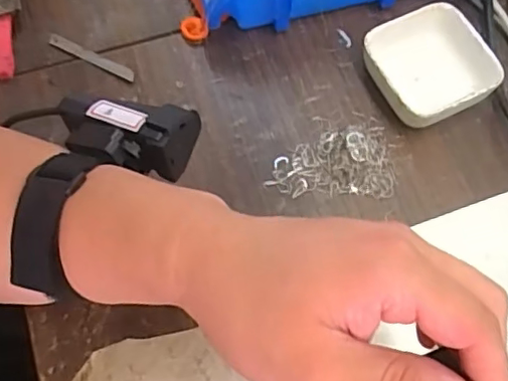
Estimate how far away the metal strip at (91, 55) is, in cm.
45.2
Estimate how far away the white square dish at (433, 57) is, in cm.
44.2
